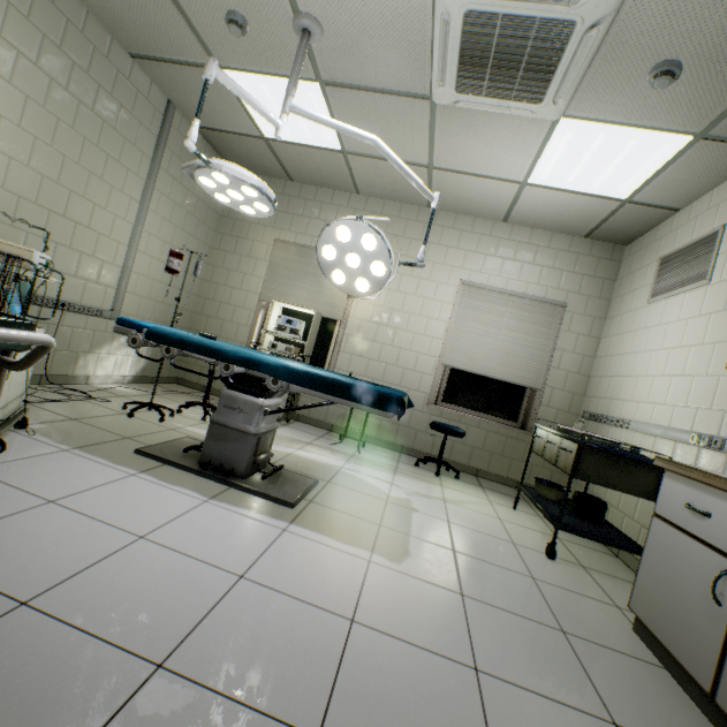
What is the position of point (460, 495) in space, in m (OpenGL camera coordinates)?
(0.96, -1.32, -3.68)

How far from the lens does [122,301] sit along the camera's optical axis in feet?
13.7

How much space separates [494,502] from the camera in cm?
377

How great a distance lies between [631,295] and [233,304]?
16.7 ft

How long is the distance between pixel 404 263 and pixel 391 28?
5.13 feet

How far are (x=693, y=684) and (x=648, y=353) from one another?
2765 mm

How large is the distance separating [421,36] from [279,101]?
168 centimetres

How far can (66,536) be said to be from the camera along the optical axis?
1525 millimetres

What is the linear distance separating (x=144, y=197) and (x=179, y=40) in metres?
1.57

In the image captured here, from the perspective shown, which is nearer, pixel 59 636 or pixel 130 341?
pixel 59 636

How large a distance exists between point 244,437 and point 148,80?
395 cm

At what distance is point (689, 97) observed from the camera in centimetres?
246

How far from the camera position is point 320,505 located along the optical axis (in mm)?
2537

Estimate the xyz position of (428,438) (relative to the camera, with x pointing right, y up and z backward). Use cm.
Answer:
(86, -100, -490)

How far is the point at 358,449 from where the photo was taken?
4.43 metres

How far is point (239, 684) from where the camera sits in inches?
42.9

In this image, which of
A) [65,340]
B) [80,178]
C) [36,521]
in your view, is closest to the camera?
[36,521]

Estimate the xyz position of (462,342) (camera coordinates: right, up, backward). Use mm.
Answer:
(1299, 269, -4847)

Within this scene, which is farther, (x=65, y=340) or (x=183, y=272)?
(x=183, y=272)

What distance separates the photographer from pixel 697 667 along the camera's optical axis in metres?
1.54

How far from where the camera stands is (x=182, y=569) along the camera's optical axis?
152 cm

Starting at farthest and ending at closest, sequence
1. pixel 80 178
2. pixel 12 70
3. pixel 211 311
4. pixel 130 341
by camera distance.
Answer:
pixel 211 311 > pixel 80 178 > pixel 12 70 > pixel 130 341
